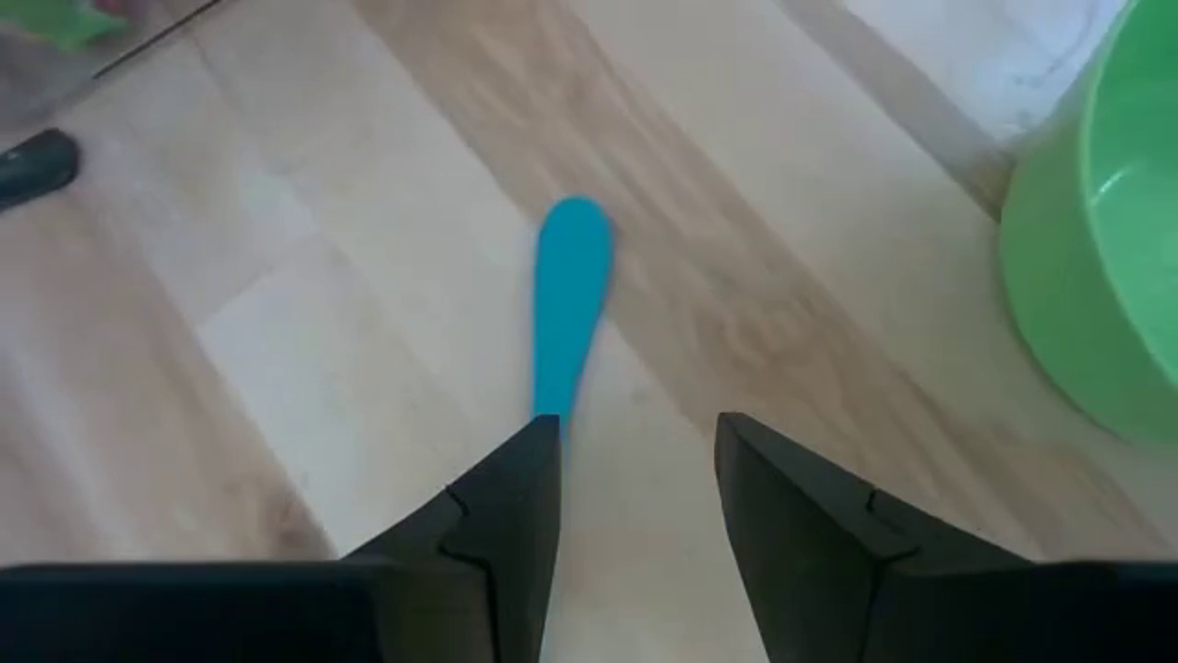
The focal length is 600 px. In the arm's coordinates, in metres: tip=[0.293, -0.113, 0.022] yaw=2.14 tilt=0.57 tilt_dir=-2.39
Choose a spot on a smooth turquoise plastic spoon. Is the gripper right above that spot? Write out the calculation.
Smooth turquoise plastic spoon: at (565, 302)
Spot straight below the gripper: (652, 447)
Offset right in the image ~ -0.021 m
Offset up in the image ~ 0.036 m
Image right, in the arm's axes = (cos(yaw), sin(yaw)) = (cos(2.14), sin(2.14)) = (-0.539, 0.842)
Image up, in the arm's axes = (-sin(yaw), cos(yaw)) = (-0.842, -0.539)
Move = offset right * image right + offset up * image up = -0.021 * (-0.539, 0.842) + 0.036 * (-0.842, -0.539) = (-0.019, -0.037) m
Goal = tip + move = (0.293, -0.113) + (-0.019, -0.037) = (0.274, -0.150) m
Distance to move = sqrt((-0.019)**2 + (-0.037)**2) = 0.042 m
Lined up (within 0.02 m)? 0.042 >= 0.02, so no
